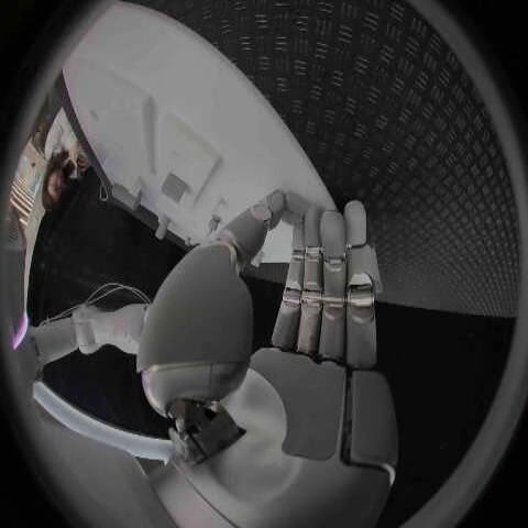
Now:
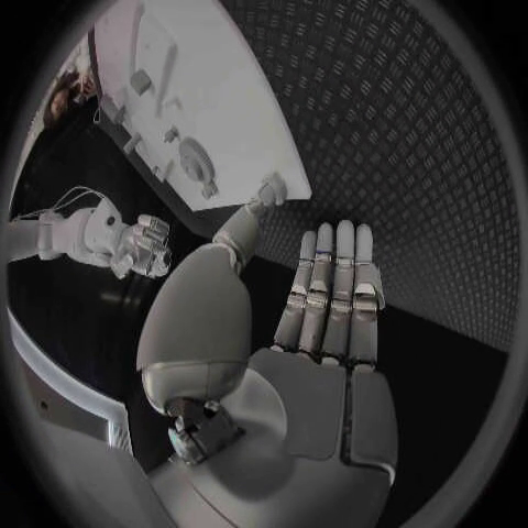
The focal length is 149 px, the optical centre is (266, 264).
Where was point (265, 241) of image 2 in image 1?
hidden
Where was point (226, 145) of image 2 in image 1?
[281, 233]
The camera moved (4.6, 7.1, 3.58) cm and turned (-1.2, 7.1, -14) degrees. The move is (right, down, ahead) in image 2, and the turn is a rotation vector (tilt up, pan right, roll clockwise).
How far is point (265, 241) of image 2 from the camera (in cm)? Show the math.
In image 1: hidden, so can't triangulate
Depth ~ 26.7 cm
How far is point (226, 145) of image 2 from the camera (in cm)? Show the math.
In image 1: (281, 233)
Lens distortion: too large to triangulate
Depth ~ 13.5 cm
